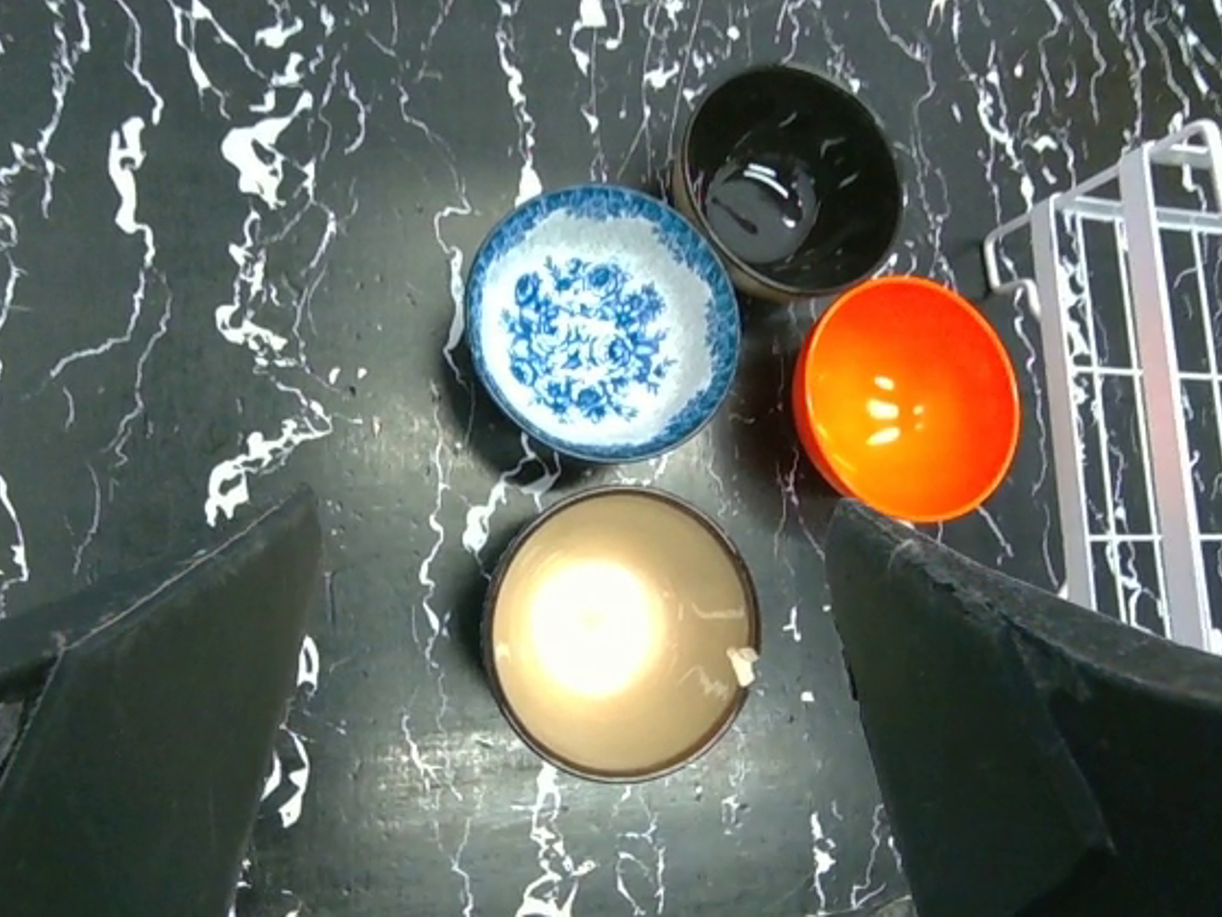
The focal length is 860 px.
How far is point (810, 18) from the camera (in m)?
0.477
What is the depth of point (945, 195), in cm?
48.0
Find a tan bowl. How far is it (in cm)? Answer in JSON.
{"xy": [623, 616], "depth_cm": 38.0}
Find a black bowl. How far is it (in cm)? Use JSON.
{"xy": [786, 180], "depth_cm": 42.6}
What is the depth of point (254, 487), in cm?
35.7
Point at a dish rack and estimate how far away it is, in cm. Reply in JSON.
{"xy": [1155, 282], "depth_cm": 36.6}
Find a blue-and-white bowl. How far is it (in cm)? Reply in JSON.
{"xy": [603, 332], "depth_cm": 40.0}
